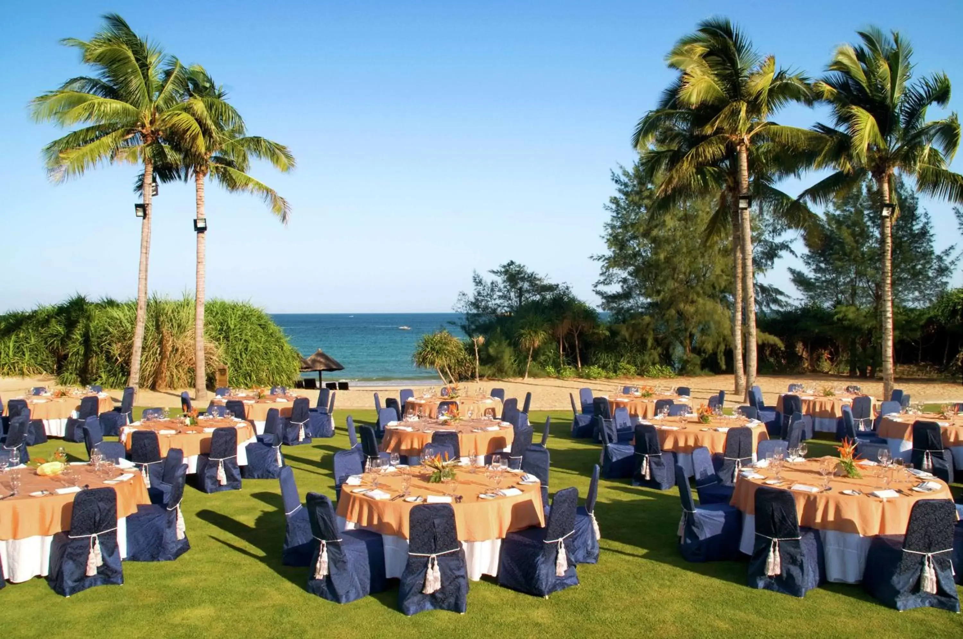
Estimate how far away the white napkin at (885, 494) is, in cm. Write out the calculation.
Edge pixels: (871, 495), (898, 492)
True span ≈ 25.4 cm
Apparent span = √((898 - 871)² + (495 - 492)²) = 27 px
Focal length ≈ 780 px
Distance = focal length · true span / apparent span = 780 · 25.4 / 27 = 733.8 cm
